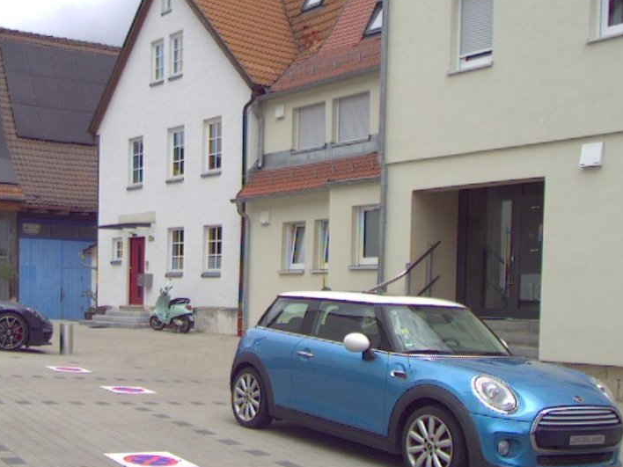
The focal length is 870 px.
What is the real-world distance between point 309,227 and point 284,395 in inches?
465

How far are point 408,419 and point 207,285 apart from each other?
52.5 feet

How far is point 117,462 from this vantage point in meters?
6.37

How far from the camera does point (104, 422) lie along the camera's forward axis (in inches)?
312

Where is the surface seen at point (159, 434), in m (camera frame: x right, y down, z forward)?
(-1.36, 1.74, 7.63)

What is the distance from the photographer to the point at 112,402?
9069 mm

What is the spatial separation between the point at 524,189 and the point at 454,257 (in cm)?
161

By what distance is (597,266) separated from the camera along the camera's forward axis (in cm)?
1264

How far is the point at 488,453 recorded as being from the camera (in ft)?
21.5

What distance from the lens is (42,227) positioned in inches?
1278

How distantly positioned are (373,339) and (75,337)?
12609mm

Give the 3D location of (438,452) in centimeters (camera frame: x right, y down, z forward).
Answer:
(95, 160, 675)

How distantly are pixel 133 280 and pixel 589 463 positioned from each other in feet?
64.8

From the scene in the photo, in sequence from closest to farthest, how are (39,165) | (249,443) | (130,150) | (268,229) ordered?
(249,443) < (268,229) < (130,150) < (39,165)

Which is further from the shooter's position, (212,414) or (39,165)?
(39,165)

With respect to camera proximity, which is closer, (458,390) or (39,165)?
(458,390)

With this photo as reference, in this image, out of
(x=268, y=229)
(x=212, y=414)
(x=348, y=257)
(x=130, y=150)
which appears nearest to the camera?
(x=212, y=414)

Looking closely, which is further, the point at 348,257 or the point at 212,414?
the point at 348,257

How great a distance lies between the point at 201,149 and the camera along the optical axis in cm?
2331

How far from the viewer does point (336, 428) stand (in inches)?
301

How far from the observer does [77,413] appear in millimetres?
8191

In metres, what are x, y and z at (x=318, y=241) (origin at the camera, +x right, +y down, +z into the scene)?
(0.12, 0.18, 20.07)

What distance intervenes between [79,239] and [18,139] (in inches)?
183
